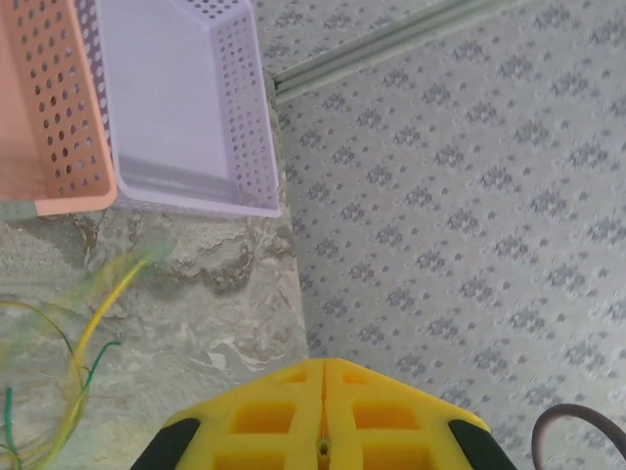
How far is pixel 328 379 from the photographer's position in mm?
78

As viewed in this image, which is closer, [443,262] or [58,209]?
[58,209]

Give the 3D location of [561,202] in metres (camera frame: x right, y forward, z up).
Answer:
(0.376, 0.585, 0.051)

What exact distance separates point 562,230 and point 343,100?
17.99 inches

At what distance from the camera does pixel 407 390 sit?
0.241ft

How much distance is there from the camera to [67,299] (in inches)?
13.39

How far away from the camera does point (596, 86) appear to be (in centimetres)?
57.4

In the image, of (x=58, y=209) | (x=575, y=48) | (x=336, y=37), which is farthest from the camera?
(x=336, y=37)

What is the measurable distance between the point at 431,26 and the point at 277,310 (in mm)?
565

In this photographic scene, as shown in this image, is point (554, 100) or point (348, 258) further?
point (348, 258)

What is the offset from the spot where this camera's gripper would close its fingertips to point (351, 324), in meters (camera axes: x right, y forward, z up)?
(0.063, 0.634, -0.133)

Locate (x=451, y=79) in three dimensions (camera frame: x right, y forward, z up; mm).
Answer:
(236, 674, 275)

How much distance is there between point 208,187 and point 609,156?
58.5cm

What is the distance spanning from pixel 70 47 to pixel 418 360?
637 mm

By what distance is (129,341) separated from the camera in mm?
385

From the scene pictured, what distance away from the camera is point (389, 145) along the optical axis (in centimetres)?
71.9

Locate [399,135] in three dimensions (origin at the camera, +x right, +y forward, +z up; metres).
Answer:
(0.152, 0.711, 0.185)

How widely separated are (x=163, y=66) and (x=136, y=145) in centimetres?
13.2

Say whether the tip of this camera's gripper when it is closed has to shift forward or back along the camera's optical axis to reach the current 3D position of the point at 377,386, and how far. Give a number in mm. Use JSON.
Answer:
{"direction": "back", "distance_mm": 18}

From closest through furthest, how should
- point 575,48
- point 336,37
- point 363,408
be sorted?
point 363,408
point 575,48
point 336,37

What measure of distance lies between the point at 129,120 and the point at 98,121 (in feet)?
0.445

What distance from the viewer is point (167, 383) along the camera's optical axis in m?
0.416

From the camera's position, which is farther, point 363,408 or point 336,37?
point 336,37

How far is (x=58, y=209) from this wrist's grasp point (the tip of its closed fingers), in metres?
0.260

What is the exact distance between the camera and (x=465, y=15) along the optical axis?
25.84 inches

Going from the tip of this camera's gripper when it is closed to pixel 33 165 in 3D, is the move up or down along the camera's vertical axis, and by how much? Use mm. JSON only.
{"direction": "up", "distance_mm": 96}

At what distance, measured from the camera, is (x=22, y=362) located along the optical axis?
0.301 metres
